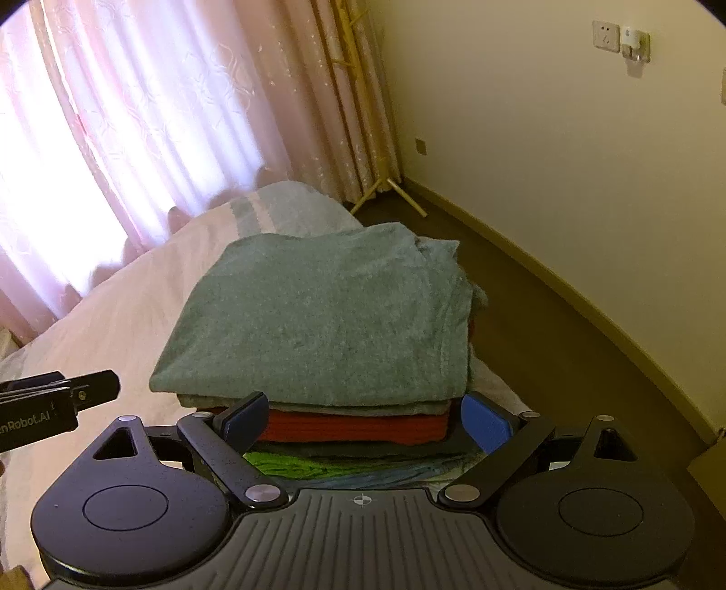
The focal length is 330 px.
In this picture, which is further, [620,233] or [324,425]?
[620,233]

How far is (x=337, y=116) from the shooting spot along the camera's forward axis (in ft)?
5.69

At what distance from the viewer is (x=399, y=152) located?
2070 millimetres

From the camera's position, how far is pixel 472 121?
1.32 meters

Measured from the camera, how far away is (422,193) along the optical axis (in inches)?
82.33

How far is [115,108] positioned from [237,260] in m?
1.43

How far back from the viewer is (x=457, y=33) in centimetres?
100.2

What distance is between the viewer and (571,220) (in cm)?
113.6

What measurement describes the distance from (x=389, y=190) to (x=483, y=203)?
0.79 m

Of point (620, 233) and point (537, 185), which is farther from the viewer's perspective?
point (537, 185)

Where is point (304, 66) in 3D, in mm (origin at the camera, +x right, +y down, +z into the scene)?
(-285, -1343, 1485)

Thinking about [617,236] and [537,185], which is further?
[537,185]

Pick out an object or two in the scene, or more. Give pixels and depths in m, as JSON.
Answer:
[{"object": "dark floor", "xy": [566, 354], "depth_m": 1.277}, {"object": "teal-grey garment", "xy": [327, 317], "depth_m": 0.309}]

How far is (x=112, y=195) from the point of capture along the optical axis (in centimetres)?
125.7

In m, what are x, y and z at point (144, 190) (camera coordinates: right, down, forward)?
(-1.033, -0.590, 1.349)

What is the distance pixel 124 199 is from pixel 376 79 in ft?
5.01

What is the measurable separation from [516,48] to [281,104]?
1241 millimetres

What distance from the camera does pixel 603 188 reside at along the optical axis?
894mm
